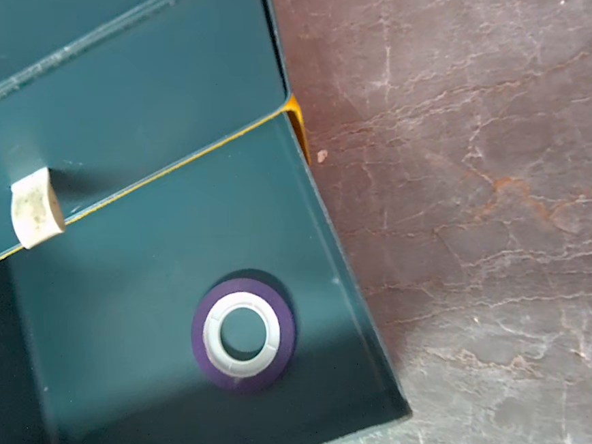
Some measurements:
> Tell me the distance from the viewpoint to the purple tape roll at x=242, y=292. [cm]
24.1 centimeters
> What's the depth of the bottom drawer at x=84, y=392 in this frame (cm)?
25.3 centimeters
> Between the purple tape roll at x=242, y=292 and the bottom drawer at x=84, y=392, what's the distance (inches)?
4.1 inches
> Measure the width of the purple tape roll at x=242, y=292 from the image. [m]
0.054 meters
